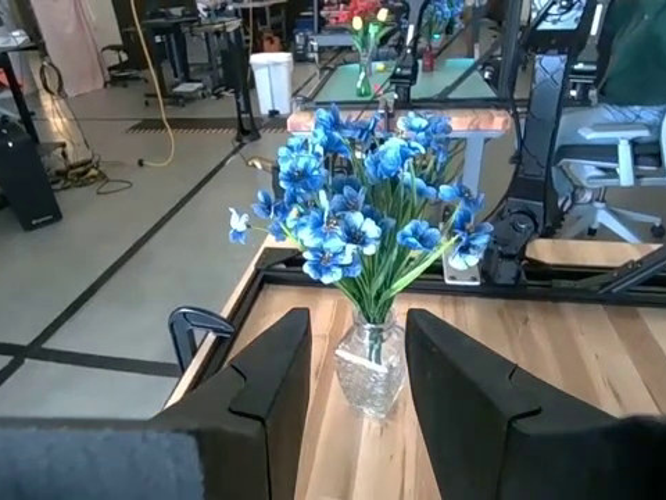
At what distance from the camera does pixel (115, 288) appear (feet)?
7.5ft.

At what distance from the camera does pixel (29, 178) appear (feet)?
9.3ft.

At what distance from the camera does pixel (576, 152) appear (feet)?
6.5ft.

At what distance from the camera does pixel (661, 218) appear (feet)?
8.0ft.

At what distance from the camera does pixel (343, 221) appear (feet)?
1.1ft.

